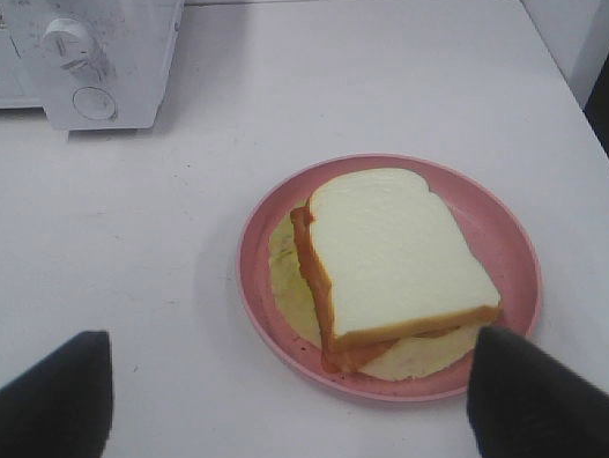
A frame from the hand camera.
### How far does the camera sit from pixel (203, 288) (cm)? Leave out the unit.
42.8

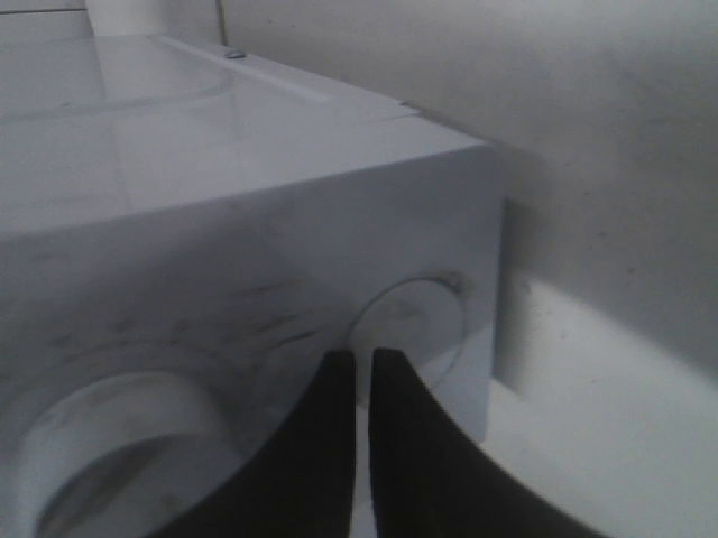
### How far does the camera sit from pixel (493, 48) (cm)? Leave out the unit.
14.6

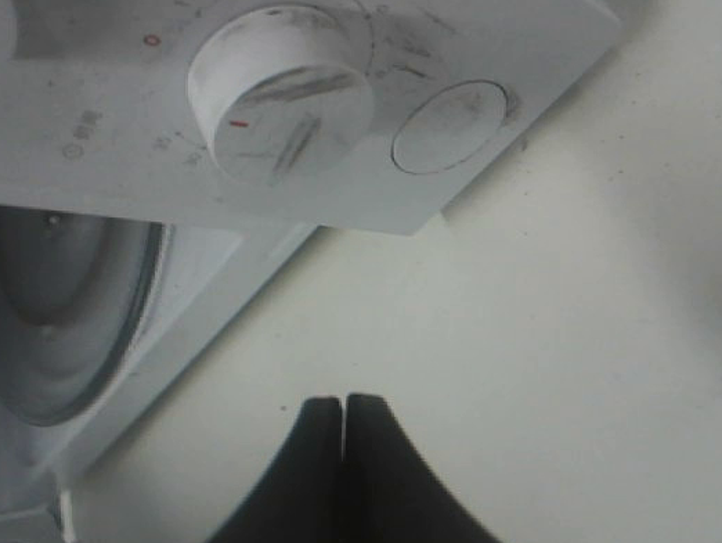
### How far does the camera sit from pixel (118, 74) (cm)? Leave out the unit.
13.4

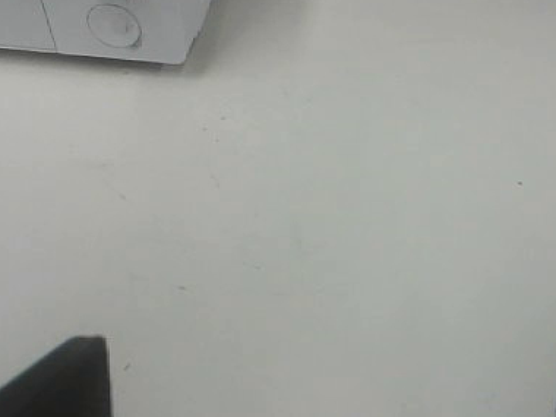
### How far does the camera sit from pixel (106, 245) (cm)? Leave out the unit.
44.8

